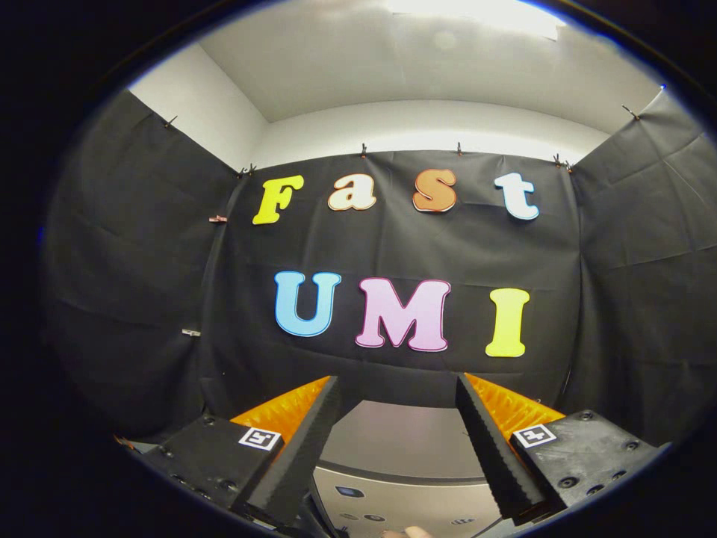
measured depth of the point at (392,310): 90.9 cm
farther object (the point at (285,359) | the point at (432,145)): The point at (432,145)
the point at (351,342) vs the point at (310,170) farther: The point at (310,170)
depth of the point at (591,221): 67.5 cm
measured depth of the point at (330,156): 127.8 cm
Distance (the point at (285,359), the point at (310,170)): 112.7 cm
